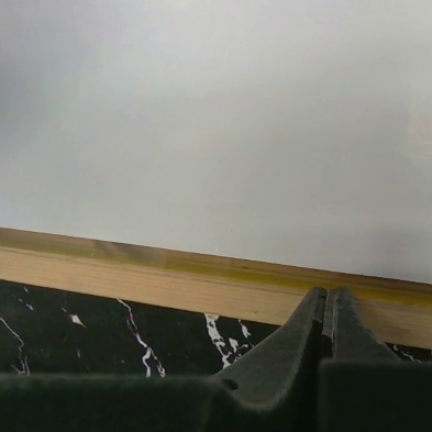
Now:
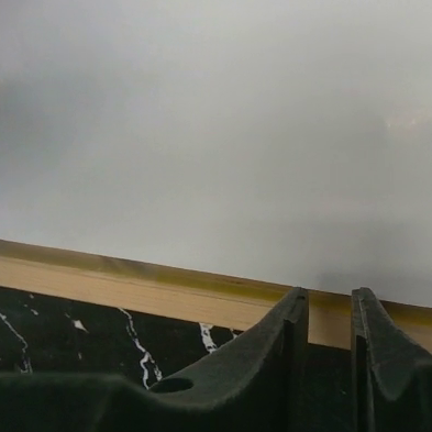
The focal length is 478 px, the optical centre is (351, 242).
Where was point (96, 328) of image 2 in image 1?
[94, 322]
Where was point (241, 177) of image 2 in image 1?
[245, 147]
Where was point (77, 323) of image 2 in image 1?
[74, 318]
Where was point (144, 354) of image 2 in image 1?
[146, 350]
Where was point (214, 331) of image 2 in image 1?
[220, 322]
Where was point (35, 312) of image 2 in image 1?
[30, 307]
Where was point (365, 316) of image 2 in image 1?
on the gripper
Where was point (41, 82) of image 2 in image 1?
[26, 51]
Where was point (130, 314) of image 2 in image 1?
[129, 306]
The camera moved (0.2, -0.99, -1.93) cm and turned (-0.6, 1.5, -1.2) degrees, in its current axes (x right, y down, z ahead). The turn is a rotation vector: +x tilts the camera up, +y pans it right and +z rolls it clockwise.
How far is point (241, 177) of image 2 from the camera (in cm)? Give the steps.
In image 1: (245, 147)
Lens distortion: small
Without the rotation = (245, 147) rotated by (0.6, -1.5, 1.2) degrees = (234, 139)
Shift in y = 139 - 177 = -38 px
Pixels from centre = 139 - 242 = -103 px
Depth = (focal length * move down - pixels from centre * move ahead) / shift = (478 * (-0.99) - (-103) * (-1.93)) / (-38) = (-473.22 - 198.79) / (-38) = -672.01 / (-38) = 17.7 cm
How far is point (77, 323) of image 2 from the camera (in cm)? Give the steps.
In image 1: (74, 318)
Lens distortion: small
Without the rotation = (74, 318) rotated by (0.6, -1.5, 1.2) degrees = (56, 308)
Shift in x = 56 - 77 = -21 px
Pixels from centre = 56 - 351 = -295 px
Depth = (focal length * move right - pixels from centre * move ahead) / shift = (478 * 0.2 - (-295) * (-1.93)) / (-21) = (95.6 - 569.35) / (-21) = -473.75 / (-21) = 22.6 cm
